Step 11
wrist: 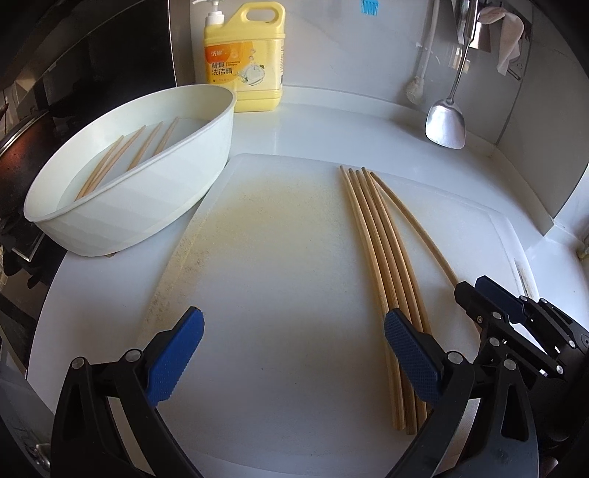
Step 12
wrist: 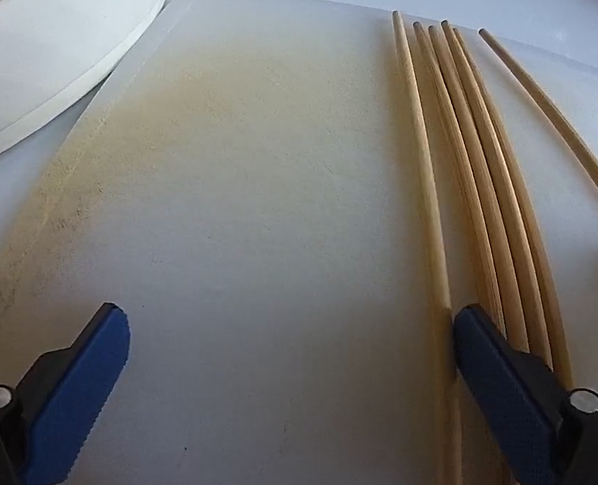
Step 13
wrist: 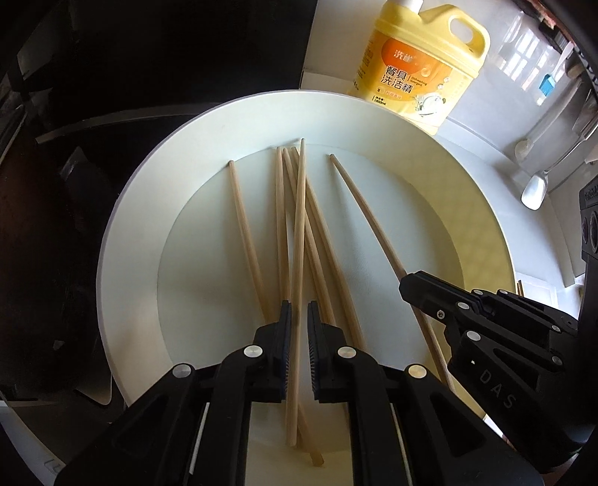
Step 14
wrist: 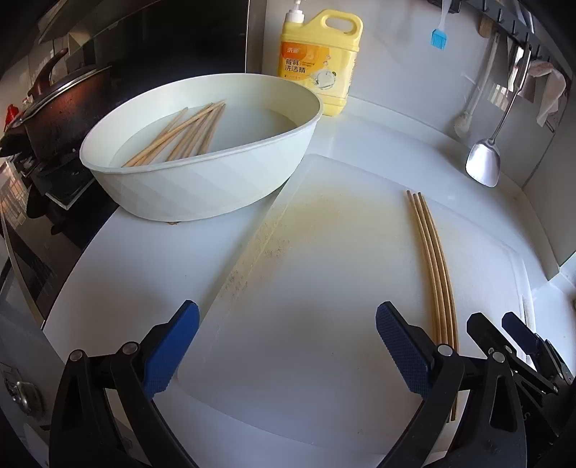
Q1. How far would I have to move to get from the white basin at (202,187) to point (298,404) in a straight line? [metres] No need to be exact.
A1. 0.16

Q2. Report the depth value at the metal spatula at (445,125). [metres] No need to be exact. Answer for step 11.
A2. 0.31

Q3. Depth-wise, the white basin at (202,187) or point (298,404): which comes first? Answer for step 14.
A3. point (298,404)

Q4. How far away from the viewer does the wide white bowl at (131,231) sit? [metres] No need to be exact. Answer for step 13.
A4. 0.11

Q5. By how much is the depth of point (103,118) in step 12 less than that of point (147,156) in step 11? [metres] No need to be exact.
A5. 0.06

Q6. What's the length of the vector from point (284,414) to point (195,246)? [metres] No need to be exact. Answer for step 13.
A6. 0.13

